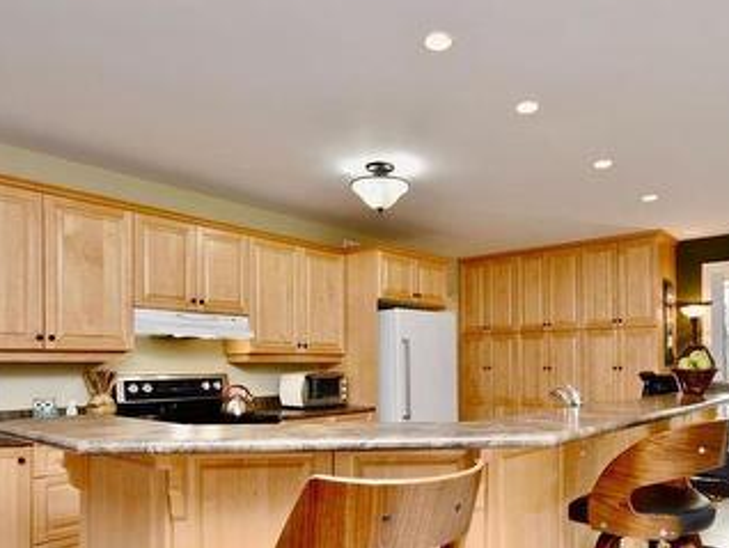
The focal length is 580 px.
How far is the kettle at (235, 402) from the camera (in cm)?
399.6
